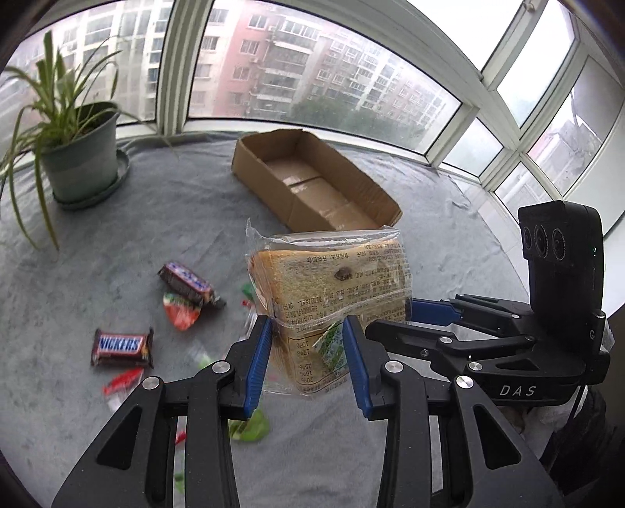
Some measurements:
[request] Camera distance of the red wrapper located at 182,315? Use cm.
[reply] 19.5 centimeters.
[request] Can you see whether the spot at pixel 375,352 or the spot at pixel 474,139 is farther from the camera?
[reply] The spot at pixel 474,139.
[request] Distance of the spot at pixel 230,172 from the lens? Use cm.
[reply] 35.6 centimeters.
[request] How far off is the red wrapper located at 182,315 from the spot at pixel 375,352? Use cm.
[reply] 17.9 centimeters.
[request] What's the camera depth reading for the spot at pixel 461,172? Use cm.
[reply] 95.4 centimeters.
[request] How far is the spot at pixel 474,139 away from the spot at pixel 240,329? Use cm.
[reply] 118.7 centimeters.
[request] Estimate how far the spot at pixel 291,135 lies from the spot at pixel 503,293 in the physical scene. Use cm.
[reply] 65.7 centimeters.
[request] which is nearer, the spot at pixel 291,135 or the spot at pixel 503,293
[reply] The spot at pixel 291,135.
